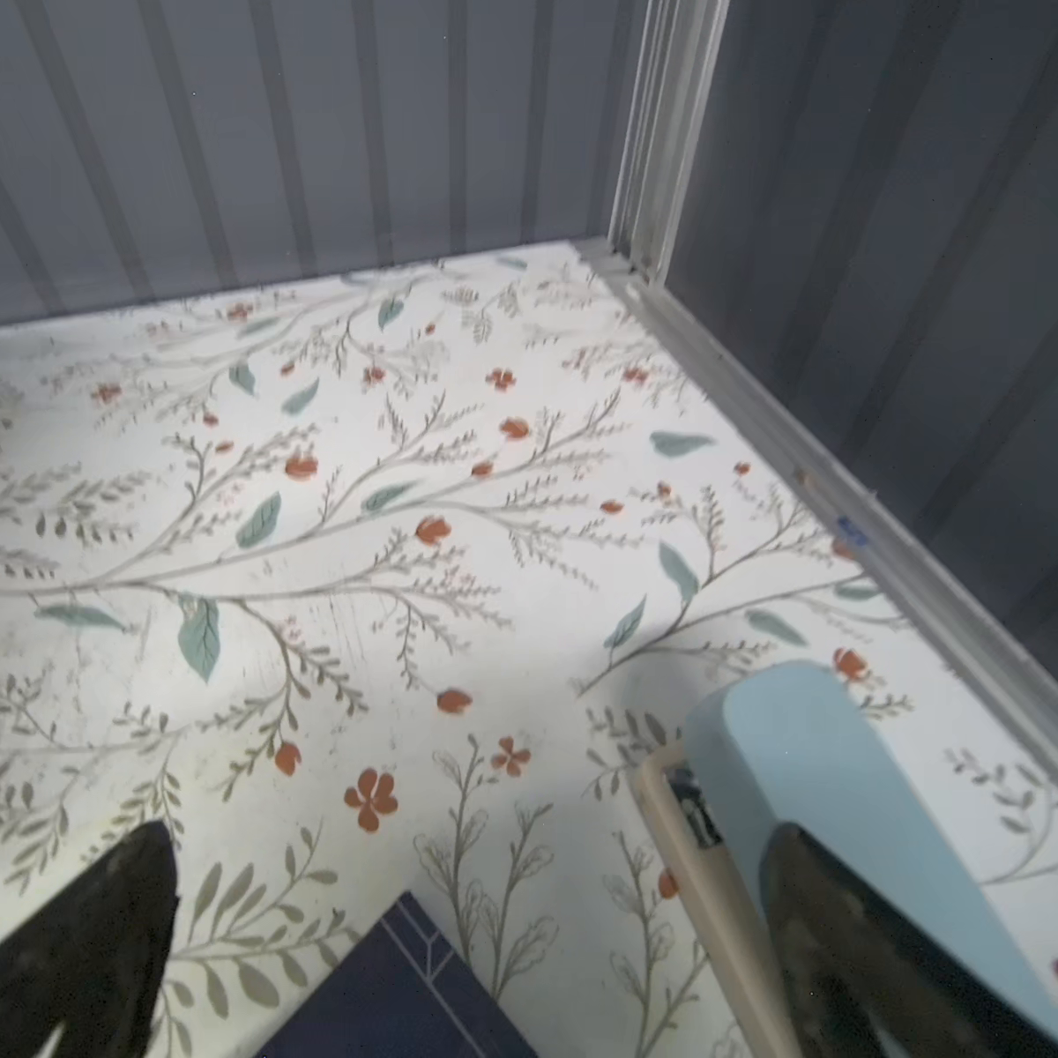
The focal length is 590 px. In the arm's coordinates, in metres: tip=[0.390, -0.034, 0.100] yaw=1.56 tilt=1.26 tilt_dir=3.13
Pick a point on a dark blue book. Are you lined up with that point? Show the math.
Dark blue book: at (404, 1001)
Spot straight below the gripper: (473, 972)
Gap right in the picture ~ -0.017 m
Gap up in the picture ~ -0.006 m
Picture right, in the arm's axes = (cos(yaw), sin(yaw)) = (cos(1.56), sin(1.56)) = (0.011, 1.000)
Picture up, in the arm's axes = (-sin(yaw), cos(yaw)) = (-1.000, 0.011)
Move = gap right * picture right + gap up * picture up = -0.017 * (0.011, 1.000) + (-0.006) * (-1.000, 0.011) = (0.006, -0.017) m
Target = tip + move = (0.390, -0.034) + (0.006, -0.017) = (0.396, -0.051) m
Length of the move = sqrt(0.006**2 + (-0.017)**2) = 0.018 m
Lined up (within 0.02 m)? 0.018 < 0.02, so yes
